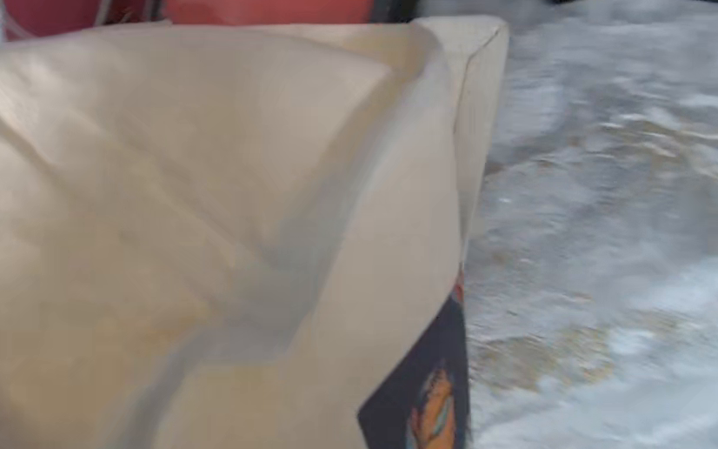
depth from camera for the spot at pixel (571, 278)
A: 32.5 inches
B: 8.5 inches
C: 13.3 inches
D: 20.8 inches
C
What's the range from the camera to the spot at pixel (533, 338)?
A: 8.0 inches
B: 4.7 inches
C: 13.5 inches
C
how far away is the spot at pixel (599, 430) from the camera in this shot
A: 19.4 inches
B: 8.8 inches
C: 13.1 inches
C
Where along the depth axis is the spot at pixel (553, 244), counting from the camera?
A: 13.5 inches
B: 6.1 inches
A
